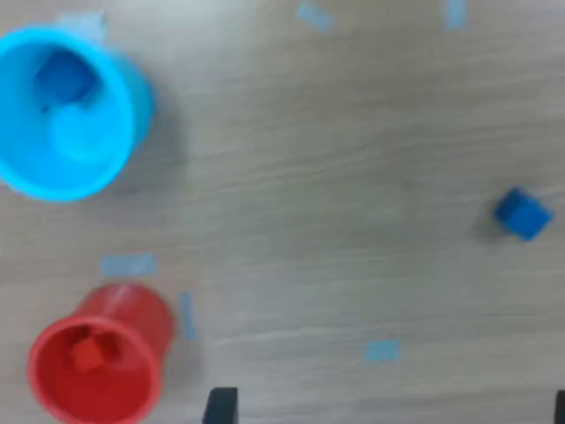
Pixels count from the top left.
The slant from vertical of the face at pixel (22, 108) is 8°.
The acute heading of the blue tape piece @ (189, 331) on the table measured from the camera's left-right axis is 86°.
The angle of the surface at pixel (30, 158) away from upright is 0°.
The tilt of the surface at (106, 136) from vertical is 83°.
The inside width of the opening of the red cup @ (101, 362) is 8.5 cm.
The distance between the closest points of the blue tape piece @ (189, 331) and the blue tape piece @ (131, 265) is 2.7 cm.
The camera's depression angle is 70°.
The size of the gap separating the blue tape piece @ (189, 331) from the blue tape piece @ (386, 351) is 14.3 cm.
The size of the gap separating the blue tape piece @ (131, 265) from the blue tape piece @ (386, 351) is 18.4 cm.
